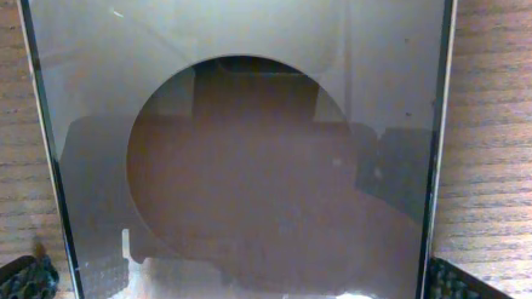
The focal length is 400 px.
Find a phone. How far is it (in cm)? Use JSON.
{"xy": [239, 42], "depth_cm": 7.9}
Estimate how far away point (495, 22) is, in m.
0.079
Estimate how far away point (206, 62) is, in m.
0.080
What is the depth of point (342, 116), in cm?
8.3
